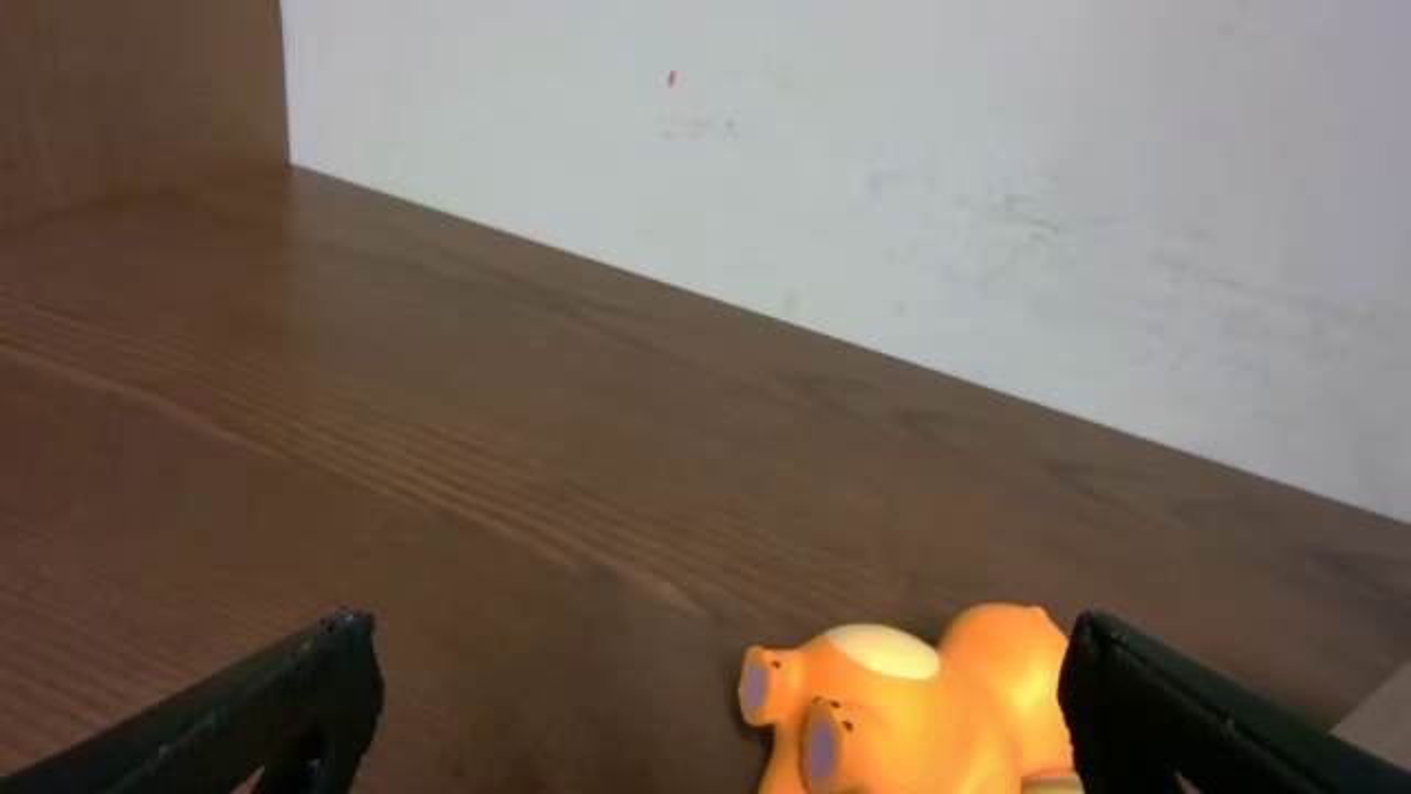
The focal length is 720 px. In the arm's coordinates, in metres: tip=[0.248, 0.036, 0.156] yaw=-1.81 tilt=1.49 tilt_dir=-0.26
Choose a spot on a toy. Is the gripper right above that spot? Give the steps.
Toy: pixel (898, 715)
Spot straight below the gripper: below the image
Gap right in the image: about 0.084 m
Gap up in the image: about 0.072 m
Image right, in the arm's axes = (cos(yaw), sin(yaw)) = (cos(-1.81), sin(-1.81)) = (-0.237, -0.972)
Image up, in the arm's axes = (-sin(yaw), cos(yaw)) = (0.972, -0.237)
Move = gap right * image right + gap up * image up = 0.084 * (-0.237, -0.972) + 0.072 * (0.972, -0.237) = (0.050, -0.099) m
New position = tip + move = (0.248, 0.036) + (0.050, -0.099) = (0.298, -0.063) m
Length of the move = sqrt(0.050^2 + (-0.099)^2) = 0.111 m
Lined up (within 0.02 m)? 0.111 >= 0.02, so no
